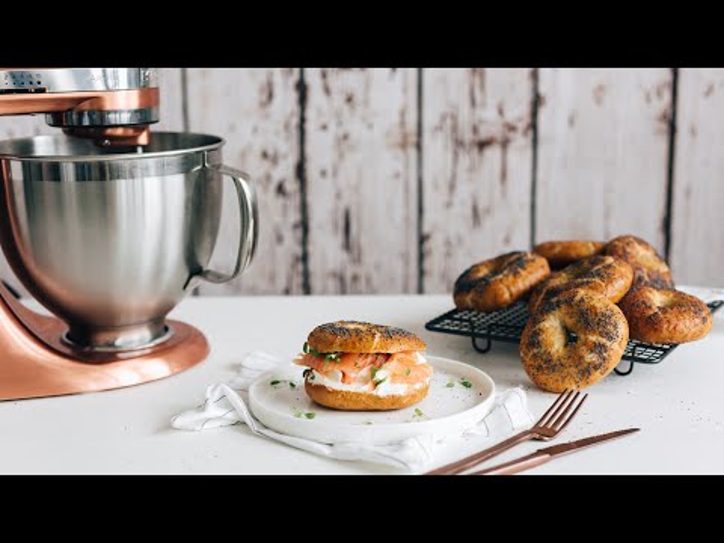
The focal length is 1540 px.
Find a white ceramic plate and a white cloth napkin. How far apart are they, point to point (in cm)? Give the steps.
White ceramic plate: pixel (376, 426), depth ≈ 121.9 cm
White cloth napkin: pixel (382, 454), depth ≈ 118.2 cm
Offset in the image plane ≈ 1.9 cm
Depth offset = 121.9 - 118.2 = 3.7 cm
Distance = √(offset in the image plane² + depth offset²) = √(1.9² + 3.7²) = 4.2 cm
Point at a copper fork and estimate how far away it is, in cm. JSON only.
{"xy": [536, 433], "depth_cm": 123.7}
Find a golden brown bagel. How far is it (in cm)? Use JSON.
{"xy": [362, 398], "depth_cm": 125.0}
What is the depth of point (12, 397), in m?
1.346
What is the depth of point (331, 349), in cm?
125.6
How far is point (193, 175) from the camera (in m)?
1.392
